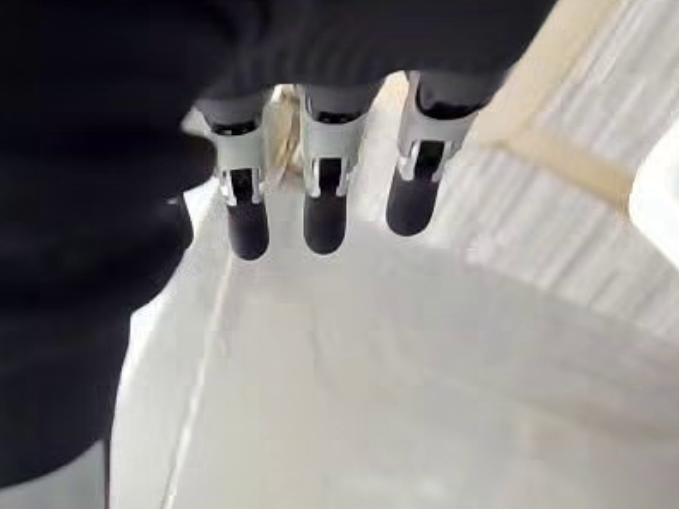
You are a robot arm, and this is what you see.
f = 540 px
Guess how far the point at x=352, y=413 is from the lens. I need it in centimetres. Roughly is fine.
41 centimetres
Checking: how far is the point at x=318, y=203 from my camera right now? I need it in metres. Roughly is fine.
0.19 metres
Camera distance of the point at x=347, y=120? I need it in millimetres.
148 millimetres
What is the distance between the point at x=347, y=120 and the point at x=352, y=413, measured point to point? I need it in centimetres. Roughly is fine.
30 centimetres
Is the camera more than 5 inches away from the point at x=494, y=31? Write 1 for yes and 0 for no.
0
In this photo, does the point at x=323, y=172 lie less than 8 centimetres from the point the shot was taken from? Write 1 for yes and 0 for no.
0
